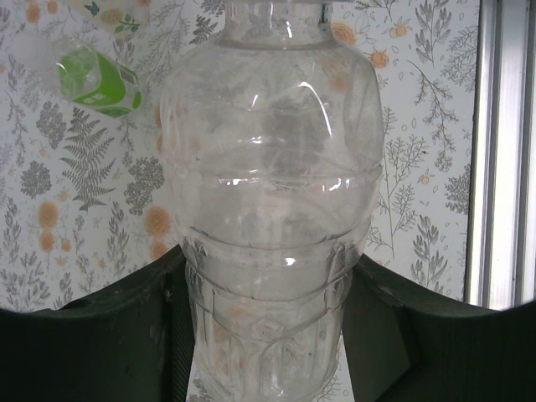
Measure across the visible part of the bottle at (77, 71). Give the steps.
Real size ≈ 6.5 cm
Edge pixels: (66, 99), (88, 45)
Apparent size = sqrt((88 - 66)^2 + (99 - 45)^2) = 58 px
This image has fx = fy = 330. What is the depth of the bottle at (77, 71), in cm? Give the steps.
Distance from the camera = focal length * real size / apparent size = 330 * 6.5 / 58 = 37.0 cm
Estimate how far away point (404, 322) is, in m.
0.071
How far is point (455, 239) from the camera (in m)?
0.352
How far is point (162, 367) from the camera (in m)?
0.090
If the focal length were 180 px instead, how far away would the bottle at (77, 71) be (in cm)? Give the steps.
Distance from the camera = focal length * real size / apparent size = 180 * 6.5 / 58 = 20.2 cm
